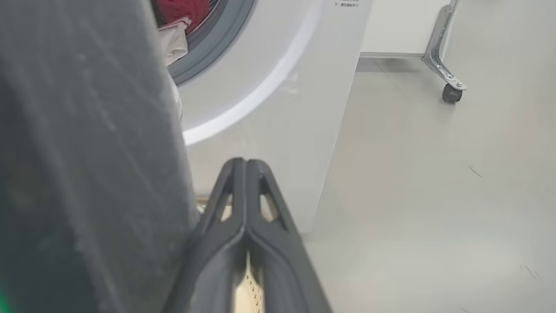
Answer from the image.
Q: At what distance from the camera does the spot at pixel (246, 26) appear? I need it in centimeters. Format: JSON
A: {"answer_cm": 41.0}
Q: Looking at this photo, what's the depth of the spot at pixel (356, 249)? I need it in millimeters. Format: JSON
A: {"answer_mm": 695}
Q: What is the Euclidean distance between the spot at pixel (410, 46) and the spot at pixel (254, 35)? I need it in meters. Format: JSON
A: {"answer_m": 0.842}
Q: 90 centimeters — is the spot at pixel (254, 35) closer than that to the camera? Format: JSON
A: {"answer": true}
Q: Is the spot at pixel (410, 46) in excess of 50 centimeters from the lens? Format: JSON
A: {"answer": true}
